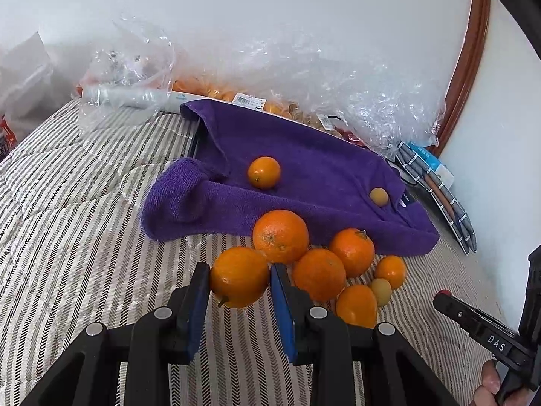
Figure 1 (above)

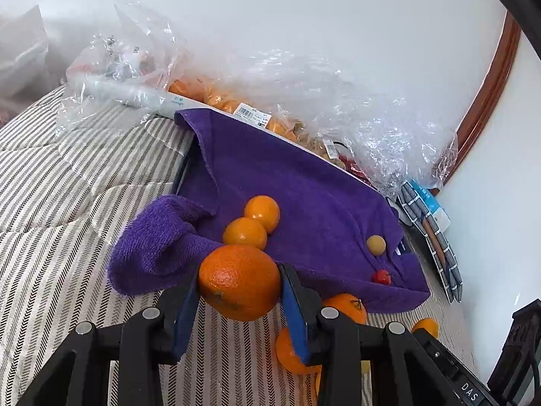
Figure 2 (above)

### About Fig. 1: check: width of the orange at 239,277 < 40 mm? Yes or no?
yes

